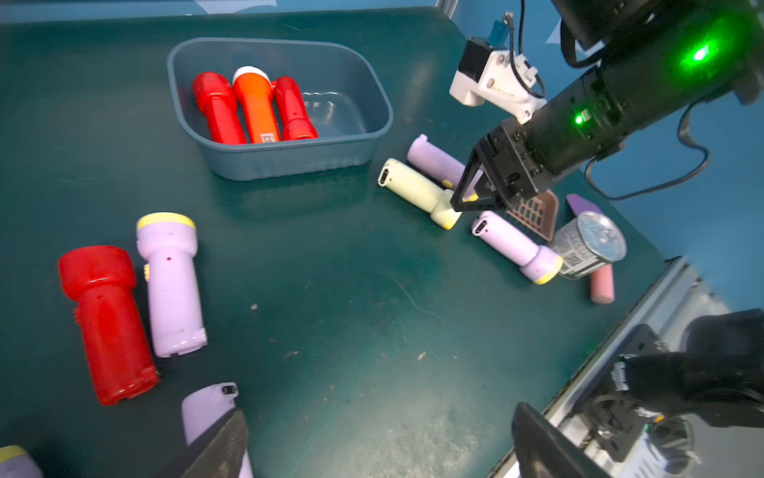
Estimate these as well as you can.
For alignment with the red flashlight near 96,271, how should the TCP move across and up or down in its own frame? 222 millimeters left, then 21 millimeters down.
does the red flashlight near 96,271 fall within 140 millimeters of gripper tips No.
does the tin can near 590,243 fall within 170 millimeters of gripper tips No.
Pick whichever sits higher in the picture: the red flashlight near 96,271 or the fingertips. The red flashlight near 96,271.
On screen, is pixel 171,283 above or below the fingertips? Above.
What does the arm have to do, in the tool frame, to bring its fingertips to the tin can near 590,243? 271 millimeters right, then 60 millimeters down, then 245 millimeters forward.
